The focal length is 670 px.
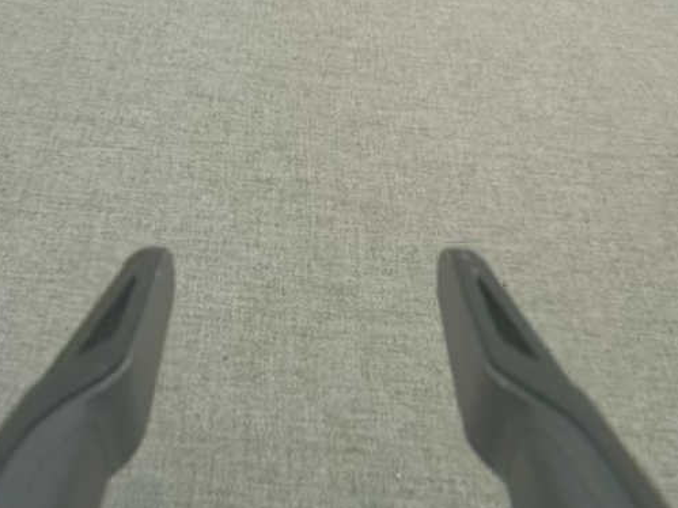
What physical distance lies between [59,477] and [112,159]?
142 millimetres

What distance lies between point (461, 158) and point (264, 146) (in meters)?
0.065

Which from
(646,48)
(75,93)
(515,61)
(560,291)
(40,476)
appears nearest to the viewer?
(40,476)

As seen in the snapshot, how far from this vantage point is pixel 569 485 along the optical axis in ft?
0.230

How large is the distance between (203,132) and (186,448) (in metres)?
0.104

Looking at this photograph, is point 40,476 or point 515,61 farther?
point 515,61

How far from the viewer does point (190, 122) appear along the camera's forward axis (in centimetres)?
21.1

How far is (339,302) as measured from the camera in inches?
7.02

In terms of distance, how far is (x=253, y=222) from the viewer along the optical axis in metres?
0.190

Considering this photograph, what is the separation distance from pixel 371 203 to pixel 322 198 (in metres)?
0.015

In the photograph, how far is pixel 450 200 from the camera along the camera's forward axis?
0.683ft

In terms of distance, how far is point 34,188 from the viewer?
18.4 cm

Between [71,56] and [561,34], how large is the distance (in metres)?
0.200

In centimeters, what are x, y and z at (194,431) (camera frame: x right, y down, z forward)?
(-3.3, 4.1, 15.2)

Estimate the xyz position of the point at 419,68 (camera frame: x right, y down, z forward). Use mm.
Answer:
(30, -71, 252)

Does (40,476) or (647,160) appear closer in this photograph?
(40,476)

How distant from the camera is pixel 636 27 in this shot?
30.1 centimetres

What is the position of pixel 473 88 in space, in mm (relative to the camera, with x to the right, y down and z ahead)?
(49, -61, 248)

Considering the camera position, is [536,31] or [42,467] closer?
[42,467]

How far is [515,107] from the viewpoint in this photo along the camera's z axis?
0.244 metres

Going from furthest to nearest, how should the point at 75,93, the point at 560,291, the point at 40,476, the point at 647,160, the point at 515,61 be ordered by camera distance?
1. the point at 515,61
2. the point at 647,160
3. the point at 75,93
4. the point at 560,291
5. the point at 40,476

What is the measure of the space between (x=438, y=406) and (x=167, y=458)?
0.066 meters

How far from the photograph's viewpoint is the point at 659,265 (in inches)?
8.07
